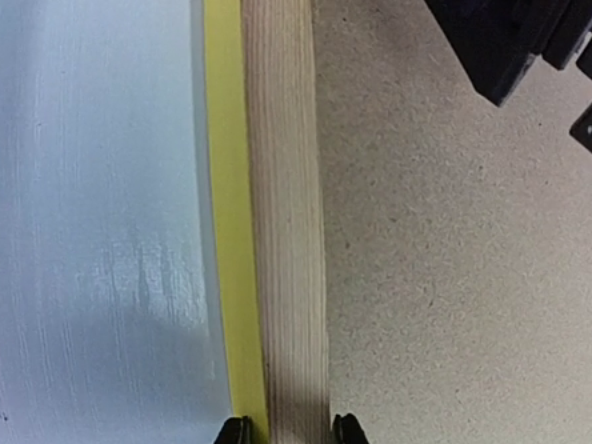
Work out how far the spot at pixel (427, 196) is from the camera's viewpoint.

About 12.3 centimeters from the camera.

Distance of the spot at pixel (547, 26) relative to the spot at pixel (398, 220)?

Approximately 6.5 centimeters.

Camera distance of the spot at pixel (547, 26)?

It's roughly 6.5 centimeters from the lens.

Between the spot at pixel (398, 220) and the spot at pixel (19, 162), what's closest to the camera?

The spot at pixel (19, 162).

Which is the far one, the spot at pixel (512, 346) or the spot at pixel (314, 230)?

The spot at pixel (512, 346) is more distant.

